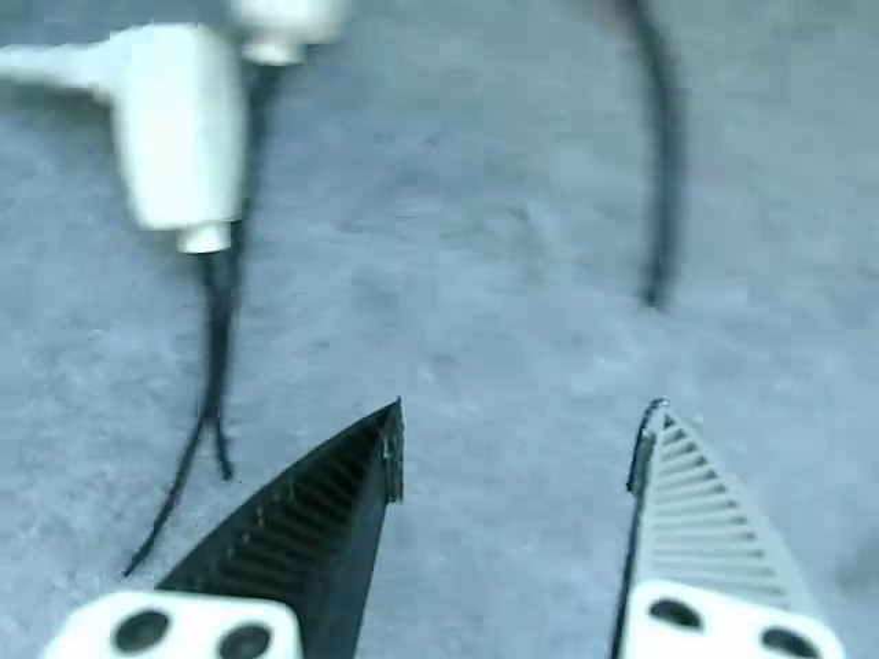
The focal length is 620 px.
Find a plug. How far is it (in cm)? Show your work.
Pixel: (279, 28)
Edge pixels: (245, 32), (339, 32)
Span in the image = 339 − 245 = 94 px
Actual span ≈ 2.5 cm
Distance from the camera = focal length × actual span / span in the image = 620 × 2.5 / 94 = 16.5 cm
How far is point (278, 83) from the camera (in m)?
0.166
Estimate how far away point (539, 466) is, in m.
0.197
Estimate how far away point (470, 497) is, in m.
0.202
